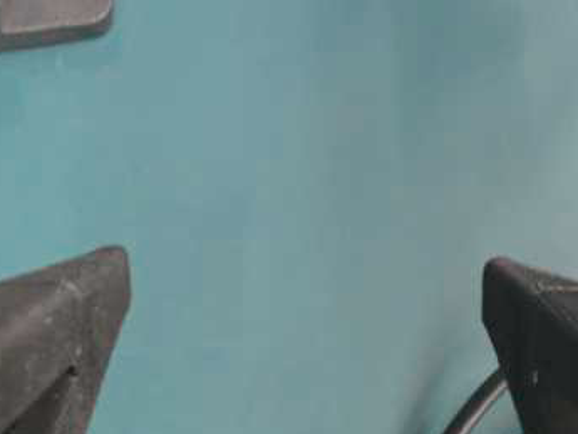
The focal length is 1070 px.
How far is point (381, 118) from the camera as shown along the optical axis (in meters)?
0.316

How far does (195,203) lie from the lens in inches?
11.60

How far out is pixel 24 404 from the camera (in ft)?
0.391

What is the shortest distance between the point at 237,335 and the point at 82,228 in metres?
0.050

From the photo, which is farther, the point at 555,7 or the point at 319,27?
the point at 555,7

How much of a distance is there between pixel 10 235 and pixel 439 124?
12.9 cm

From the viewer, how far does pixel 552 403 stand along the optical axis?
0.461ft

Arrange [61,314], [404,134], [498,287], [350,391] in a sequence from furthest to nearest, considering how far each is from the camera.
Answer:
[404,134] → [350,391] → [498,287] → [61,314]

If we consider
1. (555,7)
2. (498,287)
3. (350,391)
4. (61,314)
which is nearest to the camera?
(61,314)

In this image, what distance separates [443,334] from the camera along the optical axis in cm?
29.9

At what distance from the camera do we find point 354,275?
299 mm

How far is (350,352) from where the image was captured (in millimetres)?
291

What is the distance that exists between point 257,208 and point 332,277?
2.8cm

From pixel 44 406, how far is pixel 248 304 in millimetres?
152

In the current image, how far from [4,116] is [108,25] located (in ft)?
0.130

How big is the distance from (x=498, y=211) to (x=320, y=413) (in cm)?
8.2

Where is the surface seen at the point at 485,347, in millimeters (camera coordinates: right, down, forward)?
(55, 37, 301)

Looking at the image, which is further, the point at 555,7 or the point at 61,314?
the point at 555,7

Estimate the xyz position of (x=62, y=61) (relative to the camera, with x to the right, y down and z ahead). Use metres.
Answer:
(-0.064, -0.044, 0.299)

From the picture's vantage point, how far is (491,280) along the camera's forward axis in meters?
0.162

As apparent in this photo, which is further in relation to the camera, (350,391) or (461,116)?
(461,116)

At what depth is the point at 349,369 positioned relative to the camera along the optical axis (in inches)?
11.41

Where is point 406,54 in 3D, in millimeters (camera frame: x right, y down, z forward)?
(36, -50, 325)
